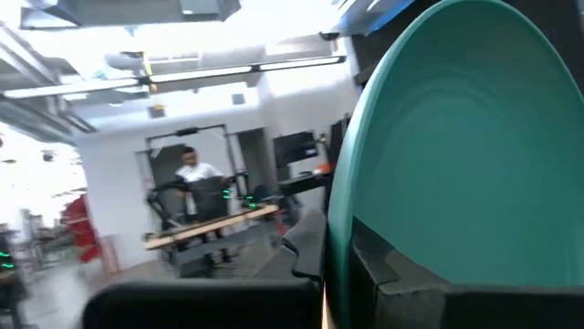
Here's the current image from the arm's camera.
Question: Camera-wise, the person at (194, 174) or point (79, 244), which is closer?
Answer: person at (194, 174)

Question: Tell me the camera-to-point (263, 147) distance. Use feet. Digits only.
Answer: 15.6

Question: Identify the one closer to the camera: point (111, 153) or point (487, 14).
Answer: point (487, 14)

